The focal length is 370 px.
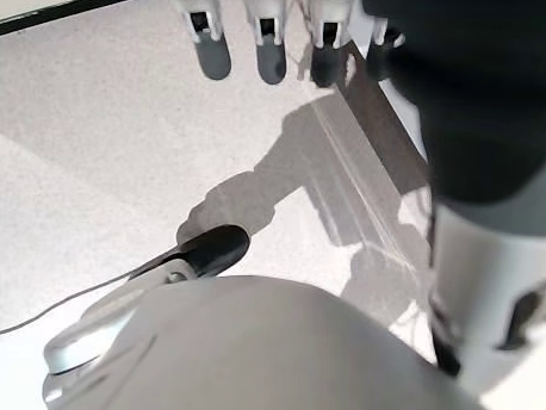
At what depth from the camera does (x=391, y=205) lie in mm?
695

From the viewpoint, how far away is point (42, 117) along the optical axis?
25.40 inches

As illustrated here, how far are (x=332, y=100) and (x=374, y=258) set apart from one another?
0.31m

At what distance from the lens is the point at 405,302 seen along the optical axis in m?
0.67

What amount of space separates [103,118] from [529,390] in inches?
36.69

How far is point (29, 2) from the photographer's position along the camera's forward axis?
0.64 meters

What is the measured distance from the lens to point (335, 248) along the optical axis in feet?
2.21

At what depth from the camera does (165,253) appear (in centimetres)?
64.1

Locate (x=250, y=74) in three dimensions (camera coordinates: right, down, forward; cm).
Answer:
(-4.2, -24.8, 69.3)

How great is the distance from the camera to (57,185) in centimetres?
63.0

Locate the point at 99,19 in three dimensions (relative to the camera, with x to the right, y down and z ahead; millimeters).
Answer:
(-306, -330, 675)

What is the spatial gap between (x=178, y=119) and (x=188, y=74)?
8.8 cm

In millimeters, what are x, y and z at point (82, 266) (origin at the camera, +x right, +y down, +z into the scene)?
(-305, 97, 616)

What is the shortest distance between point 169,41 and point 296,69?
23.6cm

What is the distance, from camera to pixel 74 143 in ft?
2.11

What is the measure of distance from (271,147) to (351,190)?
0.565ft

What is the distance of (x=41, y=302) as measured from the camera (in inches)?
23.65

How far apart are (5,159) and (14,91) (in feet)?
0.39
